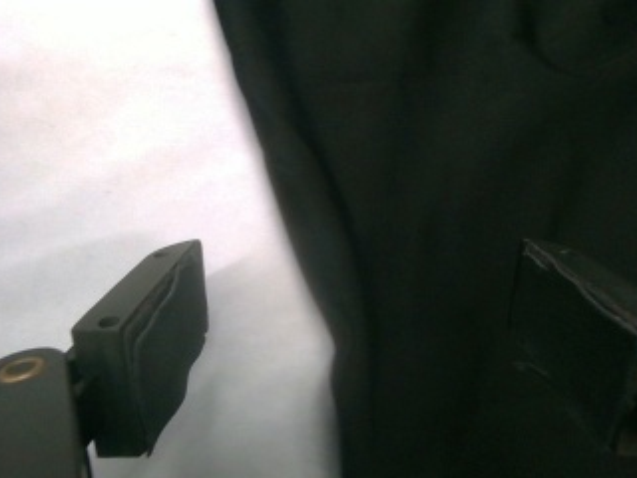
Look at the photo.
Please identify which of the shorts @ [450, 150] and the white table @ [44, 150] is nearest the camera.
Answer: The white table
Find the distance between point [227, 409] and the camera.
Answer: 4.1 inches
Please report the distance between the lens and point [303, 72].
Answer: 5.4 inches
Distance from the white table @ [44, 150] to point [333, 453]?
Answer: 4.3 inches
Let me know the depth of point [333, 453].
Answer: 4.2 inches
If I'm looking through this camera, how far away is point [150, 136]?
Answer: 4.7 inches
